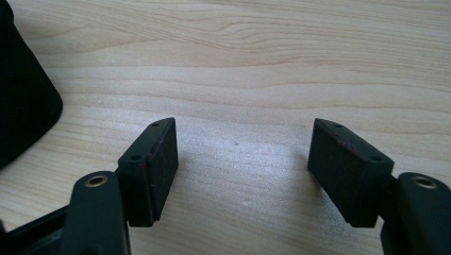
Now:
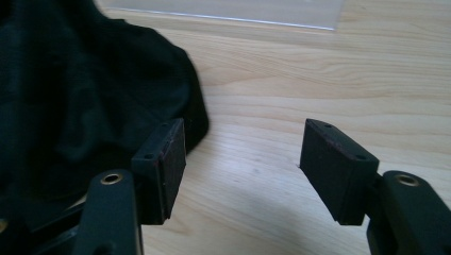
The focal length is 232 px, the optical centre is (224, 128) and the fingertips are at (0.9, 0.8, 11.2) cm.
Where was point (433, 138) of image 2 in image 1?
[336, 111]
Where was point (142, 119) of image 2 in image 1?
out of view
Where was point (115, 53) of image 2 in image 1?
out of view
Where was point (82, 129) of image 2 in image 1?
out of view
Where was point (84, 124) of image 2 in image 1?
out of view
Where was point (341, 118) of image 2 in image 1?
[237, 91]
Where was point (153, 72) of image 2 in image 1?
out of view
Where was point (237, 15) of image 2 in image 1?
out of view
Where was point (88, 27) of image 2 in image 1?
out of view
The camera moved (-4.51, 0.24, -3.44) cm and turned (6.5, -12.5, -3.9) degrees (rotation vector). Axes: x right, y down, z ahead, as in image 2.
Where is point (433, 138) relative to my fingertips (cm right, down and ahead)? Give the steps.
In image 1: (336, 111)
Lens distortion: small, but the parallax is too slight for a reliable depth
Depth ≈ 14.0 cm
Right of the camera ≈ 12.8 cm
Down from the camera ≈ 0.6 cm
From the fingertips = (right, down, depth) − fingertips = (12.8, 0.6, 14.0) − (0.9, 0.8, 11.2) = (11.9, -0.2, 2.8) cm
Would closing now pinch that exact spot? no
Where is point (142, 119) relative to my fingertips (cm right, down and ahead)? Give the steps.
In image 1: out of view, so can't triangulate
Depth ≈ 12.4 cm
Right of the camera = (x − centre x) × depth ÷ focal length = (142 − 224) × 12.4 ÷ 232 = -4.4 cm
Down from the camera = (y − centre y) × depth ÷ focal length = (119 − 128) × 12.4 ÷ 232 = -0.5 cm
From the fingertips = (right, down, depth) − fingertips = (-4.4, -0.5, 12.4) − (0.9, 0.8, 11.2) = (-5.3, -1.3, 1.2) cm
Would closing now pinch that exact spot? no
